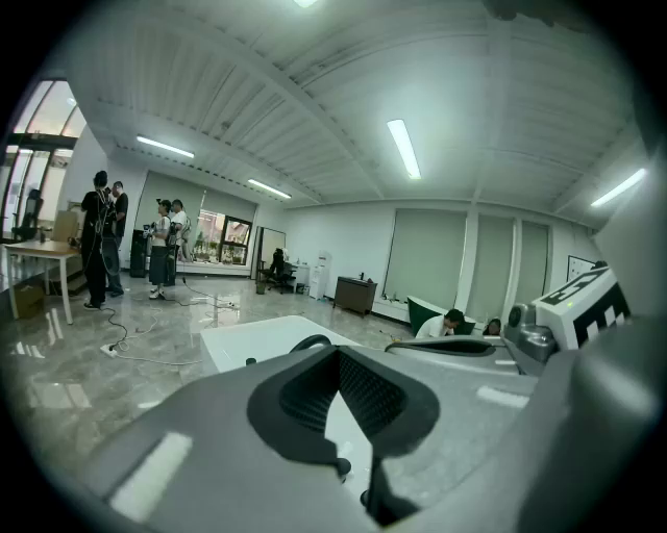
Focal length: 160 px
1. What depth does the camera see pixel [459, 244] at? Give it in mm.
Around 3148 mm.
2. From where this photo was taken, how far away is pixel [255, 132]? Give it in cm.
Pixel [255, 132] sits about 222.6 cm away.
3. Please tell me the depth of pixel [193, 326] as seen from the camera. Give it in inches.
About 67.5 in from the camera.
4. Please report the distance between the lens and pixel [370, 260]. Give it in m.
I'd say 4.307 m.
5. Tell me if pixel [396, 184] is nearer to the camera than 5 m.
Yes
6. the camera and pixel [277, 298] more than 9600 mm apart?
No
